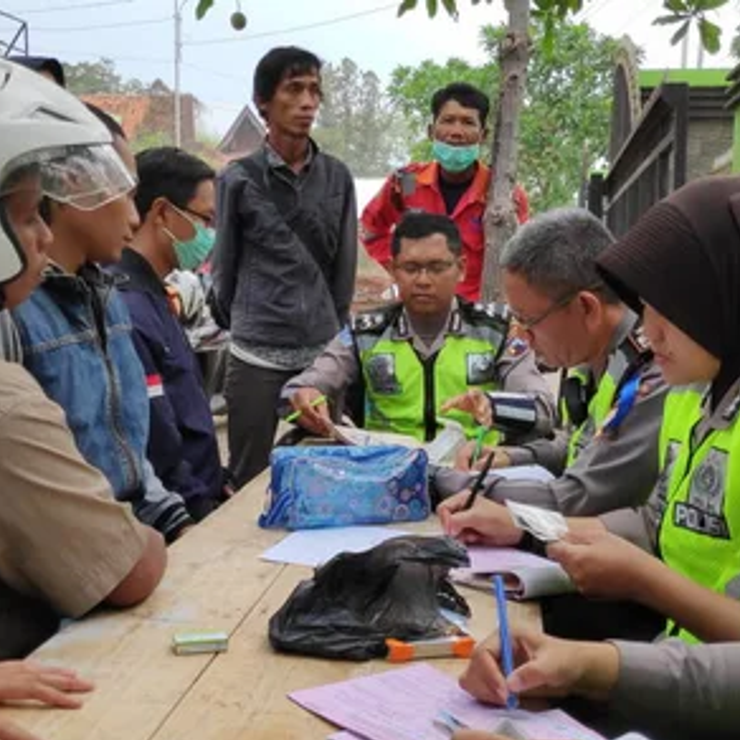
the black bag range from camera (feet)	5.1
the surface at <133, 568> distance from the white paper located at <328, 543> (feet)	1.2
the surface at <133, 568> compared to the surface at <409, 492>, nearer	surface at <133, 568>
viewer distance to the handbag (feet)	6.5
the white paper located at <328, 543> depth value (feet)	6.2
